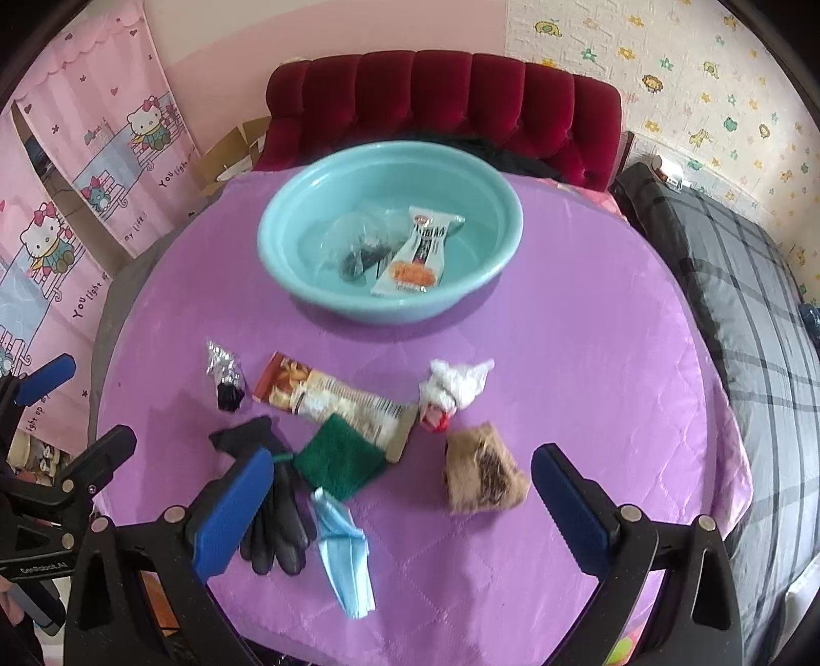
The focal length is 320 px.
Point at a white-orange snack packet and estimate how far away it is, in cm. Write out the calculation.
Position in the image: (418, 251)
Edges: (400, 248), (444, 268)
Size in the image = √((444 − 400)² + (268 − 248)²) = 48 px
True size ≈ 5.5 cm
Depth = focal length × true size / size in the image = 320 × 5.5 / 48 = 36.7 cm
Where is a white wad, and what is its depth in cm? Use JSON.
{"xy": [453, 386], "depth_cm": 25.5}
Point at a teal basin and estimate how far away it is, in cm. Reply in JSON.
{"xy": [287, 266], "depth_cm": 27.2}
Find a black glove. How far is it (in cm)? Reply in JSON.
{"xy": [275, 511], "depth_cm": 22.5}
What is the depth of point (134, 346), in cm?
33.3
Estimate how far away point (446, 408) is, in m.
0.255
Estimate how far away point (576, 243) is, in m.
0.363
